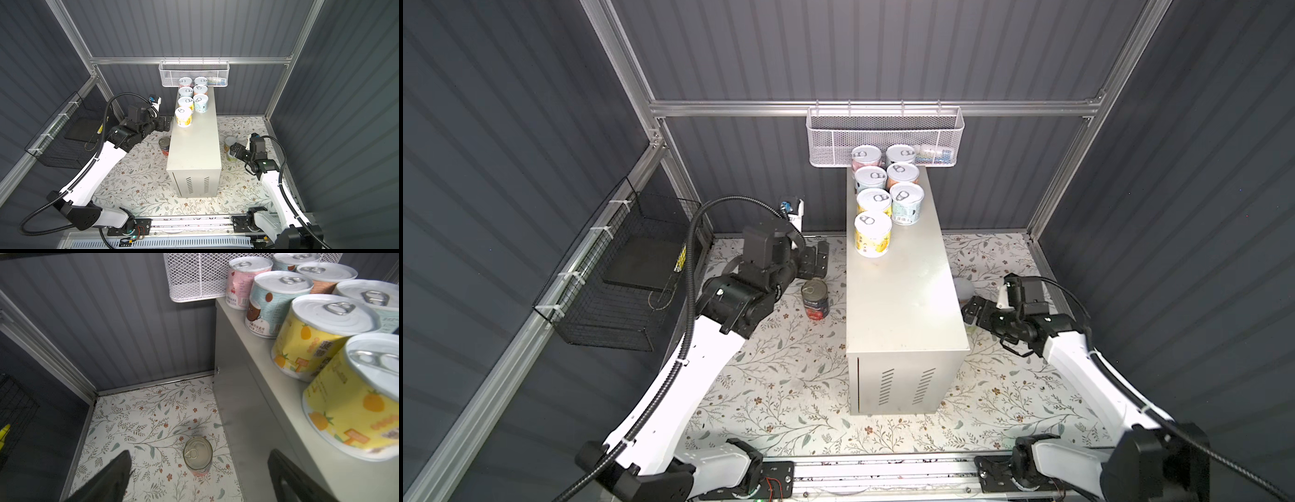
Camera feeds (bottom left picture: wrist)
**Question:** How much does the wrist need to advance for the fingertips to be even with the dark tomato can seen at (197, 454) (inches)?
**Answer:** 6.6

